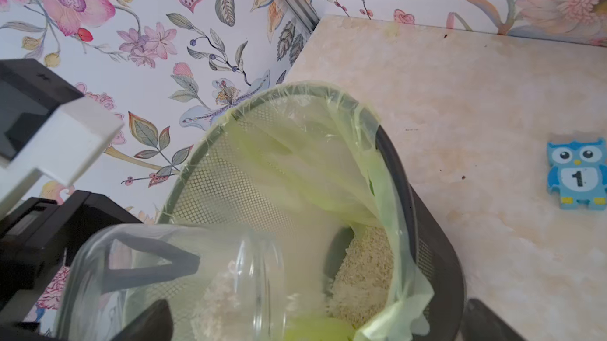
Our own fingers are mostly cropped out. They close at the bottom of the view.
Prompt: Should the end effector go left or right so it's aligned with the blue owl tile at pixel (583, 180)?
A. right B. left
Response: A. right

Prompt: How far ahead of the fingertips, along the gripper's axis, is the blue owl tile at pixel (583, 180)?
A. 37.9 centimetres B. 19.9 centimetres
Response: B. 19.9 centimetres

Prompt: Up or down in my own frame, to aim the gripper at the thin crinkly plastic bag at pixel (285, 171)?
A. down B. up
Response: A. down

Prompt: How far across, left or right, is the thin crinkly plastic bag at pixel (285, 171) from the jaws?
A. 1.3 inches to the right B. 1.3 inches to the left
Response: B. 1.3 inches to the left

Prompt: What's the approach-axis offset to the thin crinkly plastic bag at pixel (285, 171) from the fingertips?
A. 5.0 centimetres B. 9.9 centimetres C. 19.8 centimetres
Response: C. 19.8 centimetres

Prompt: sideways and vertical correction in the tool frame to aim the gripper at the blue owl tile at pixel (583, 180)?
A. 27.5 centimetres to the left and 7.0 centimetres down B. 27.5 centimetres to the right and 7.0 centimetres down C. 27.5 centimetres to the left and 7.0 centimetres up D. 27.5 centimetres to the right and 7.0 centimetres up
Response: B. 27.5 centimetres to the right and 7.0 centimetres down

